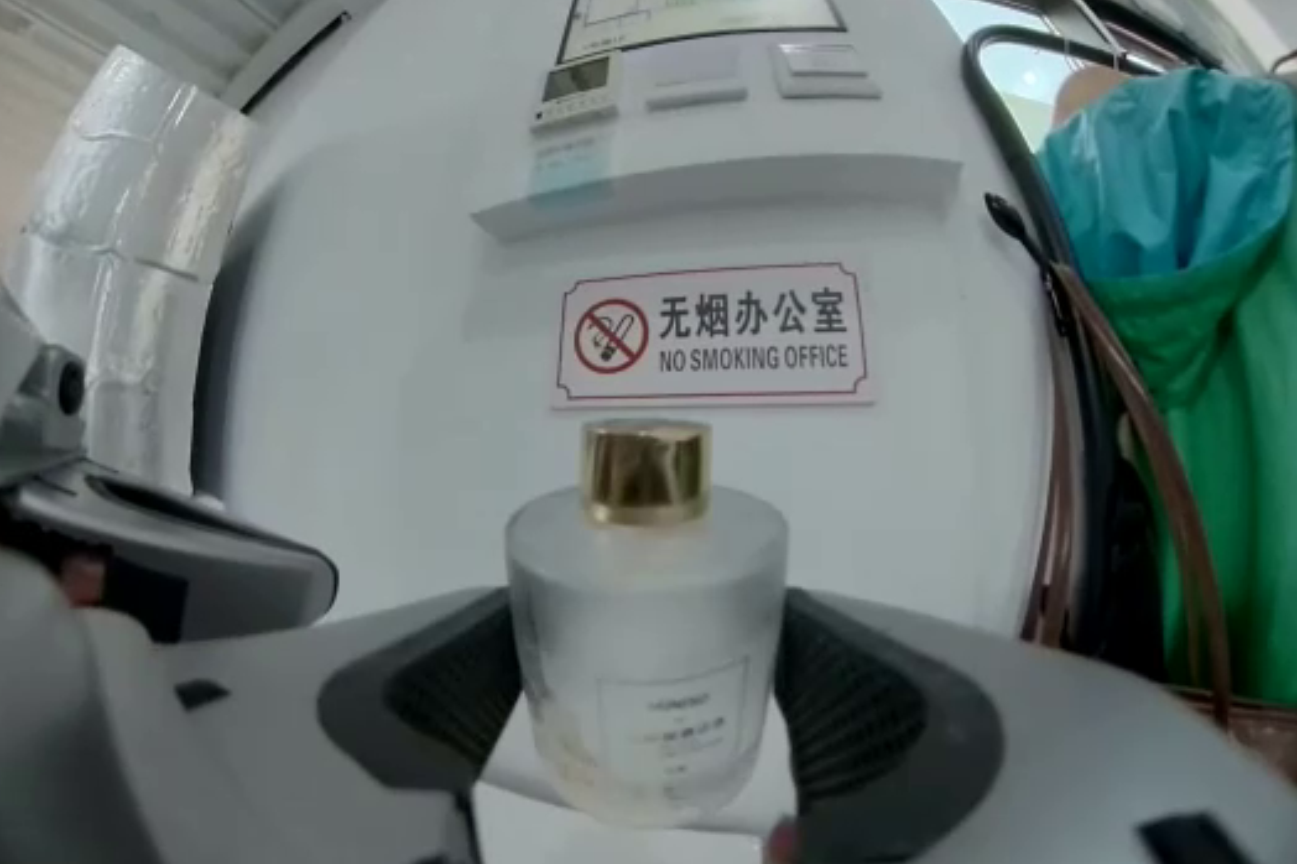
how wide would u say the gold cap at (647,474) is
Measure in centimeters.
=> 2.6 cm
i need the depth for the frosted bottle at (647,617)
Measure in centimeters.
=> 5.5 cm
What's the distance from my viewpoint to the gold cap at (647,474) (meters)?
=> 0.070 m
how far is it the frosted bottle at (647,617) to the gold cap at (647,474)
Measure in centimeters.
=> 2.6 cm
